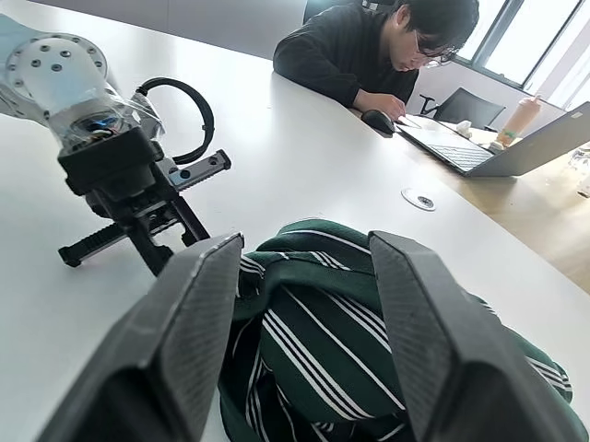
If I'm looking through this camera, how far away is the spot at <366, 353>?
14.2 cm

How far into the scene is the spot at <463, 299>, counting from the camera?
6.1 cm

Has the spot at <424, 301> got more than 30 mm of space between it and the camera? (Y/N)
Y

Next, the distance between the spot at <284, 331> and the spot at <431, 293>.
10.8 cm

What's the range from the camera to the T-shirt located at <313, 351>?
14.8 cm

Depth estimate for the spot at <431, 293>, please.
6.2 cm

